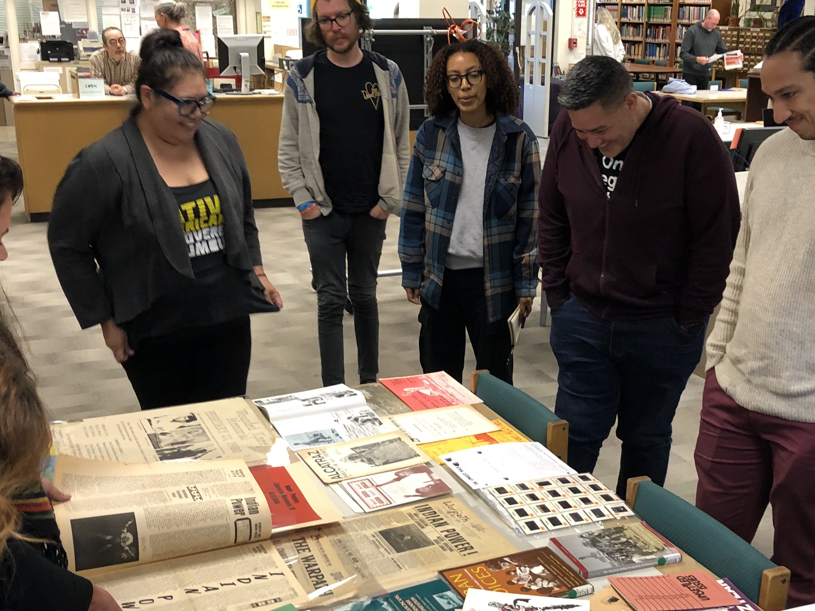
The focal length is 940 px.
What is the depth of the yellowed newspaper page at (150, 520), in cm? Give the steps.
Edges: (54, 511), (271, 518)
Actual span ~ 37.8 cm
Span in pixels = sqrt((271 - 54)**2 + (518 - 511)**2) = 217 px
Depth = focal length * actual span / span in pixels = 940 * 37.8 / 217 = 163.7 cm
